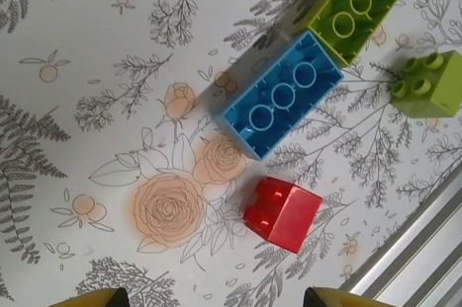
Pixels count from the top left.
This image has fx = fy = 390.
Turn this picture through a half turn: is the long lime brick @ (354, 2) then on the right or left of it?
Answer:
left
If the long lime brick @ (354, 2) is dragged toward the small lime brick @ (431, 83), which side of the long lime brick @ (354, 2) leads, left or right?
Answer:
right
Tapping the small red brick @ (283, 214) on its right side as the camera sees it: will that move the small red brick @ (283, 214) away from the small lime brick @ (431, 83)?
Answer:
yes
